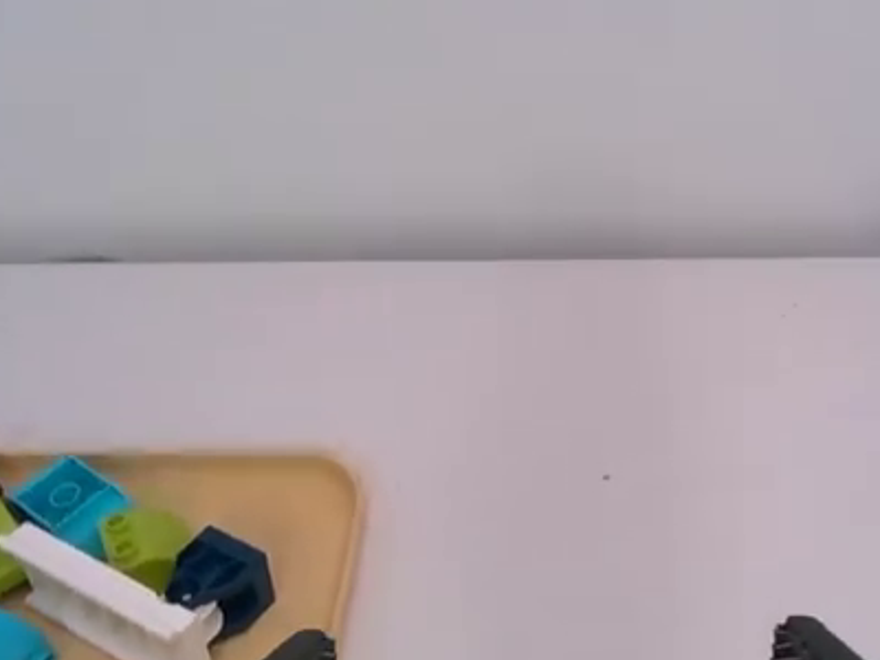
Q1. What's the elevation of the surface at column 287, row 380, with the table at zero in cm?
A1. ~0.0 centimetres

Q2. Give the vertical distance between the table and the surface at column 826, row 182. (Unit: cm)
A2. ~3.9 centimetres

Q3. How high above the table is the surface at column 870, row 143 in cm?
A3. ~6.7 centimetres

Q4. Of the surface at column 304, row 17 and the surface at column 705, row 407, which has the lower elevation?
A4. The surface at column 705, row 407

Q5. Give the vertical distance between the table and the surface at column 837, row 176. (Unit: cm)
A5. ~4.3 centimetres

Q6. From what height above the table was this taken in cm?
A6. ~33.7 centimetres

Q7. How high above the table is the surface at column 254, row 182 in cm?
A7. ~4.0 centimetres

